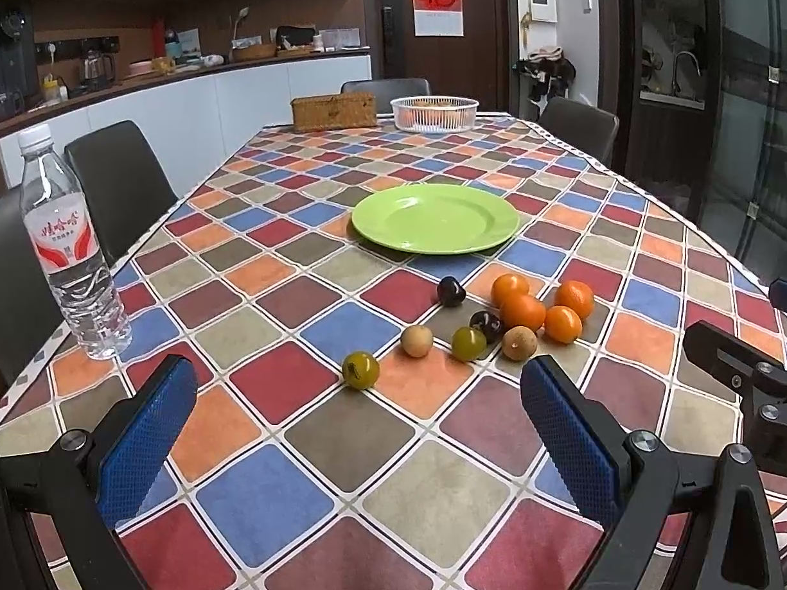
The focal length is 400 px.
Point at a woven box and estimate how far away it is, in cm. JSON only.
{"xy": [334, 112], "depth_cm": 114.3}
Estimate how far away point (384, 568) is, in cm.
16.0
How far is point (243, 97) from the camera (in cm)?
210.1
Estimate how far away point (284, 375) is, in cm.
30.2
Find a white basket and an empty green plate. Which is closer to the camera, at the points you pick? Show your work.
White basket: at (434, 112), depth ≈ 103.9 cm
Empty green plate: at (434, 217), depth ≈ 53.8 cm
Compare the depths: 53.8 < 103.9
Answer: empty green plate
